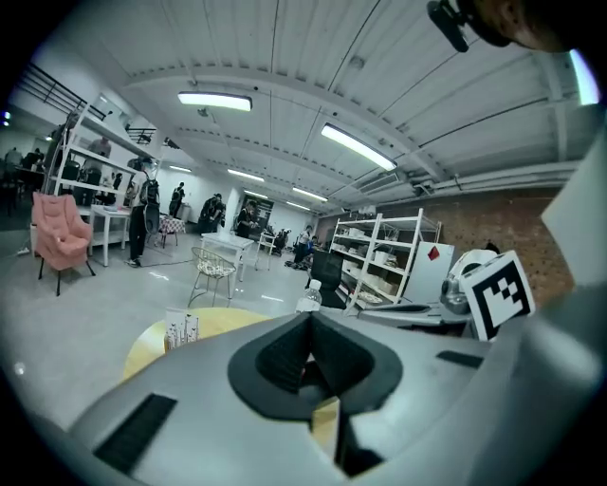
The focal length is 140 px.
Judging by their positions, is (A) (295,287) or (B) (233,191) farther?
(B) (233,191)

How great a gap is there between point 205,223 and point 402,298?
5487 millimetres

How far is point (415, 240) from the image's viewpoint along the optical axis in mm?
1815

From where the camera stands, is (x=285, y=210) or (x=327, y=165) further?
(x=285, y=210)

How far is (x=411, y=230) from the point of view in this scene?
2.584 metres

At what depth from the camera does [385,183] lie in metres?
2.671

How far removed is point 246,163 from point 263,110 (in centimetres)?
263.6

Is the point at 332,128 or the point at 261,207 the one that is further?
the point at 261,207

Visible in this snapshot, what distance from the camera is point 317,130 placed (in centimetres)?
210.8

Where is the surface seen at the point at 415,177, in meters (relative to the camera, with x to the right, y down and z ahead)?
(2.116, -1.224, 2.213)

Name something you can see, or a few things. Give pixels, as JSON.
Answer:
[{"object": "water bottle", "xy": [310, 296]}]

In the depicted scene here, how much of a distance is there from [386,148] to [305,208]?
3.246 m

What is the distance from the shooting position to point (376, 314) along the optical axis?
5.80 inches

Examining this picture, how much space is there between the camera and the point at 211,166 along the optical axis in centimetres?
427.1

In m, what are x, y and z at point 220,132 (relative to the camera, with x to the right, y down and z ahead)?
(-1.869, -2.421, 2.441)

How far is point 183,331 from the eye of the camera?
259 millimetres

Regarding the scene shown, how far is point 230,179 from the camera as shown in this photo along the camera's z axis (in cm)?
469.7

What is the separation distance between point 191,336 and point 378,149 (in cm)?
303.0
